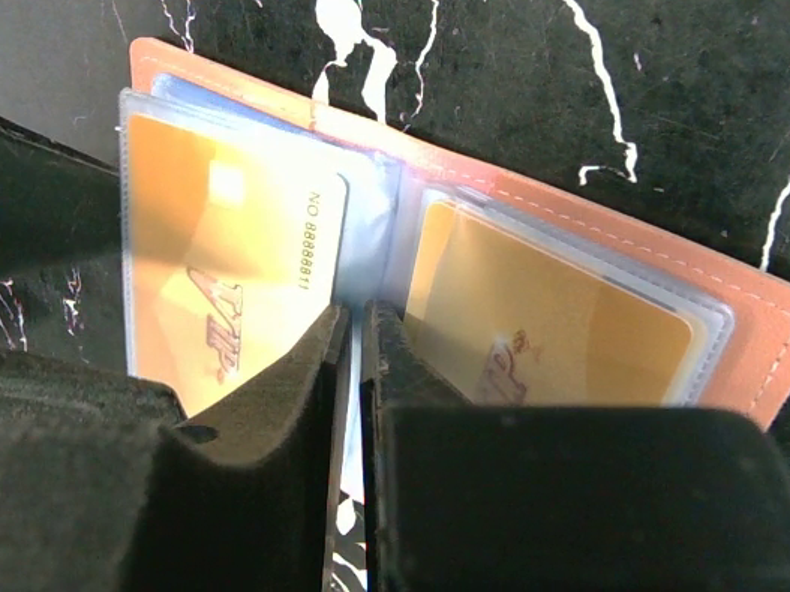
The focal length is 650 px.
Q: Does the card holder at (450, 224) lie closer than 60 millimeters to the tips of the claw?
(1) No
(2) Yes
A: 2
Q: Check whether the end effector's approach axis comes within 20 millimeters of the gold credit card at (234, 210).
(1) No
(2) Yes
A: 1
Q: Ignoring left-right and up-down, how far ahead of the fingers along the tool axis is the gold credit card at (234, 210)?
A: 18 millimeters.
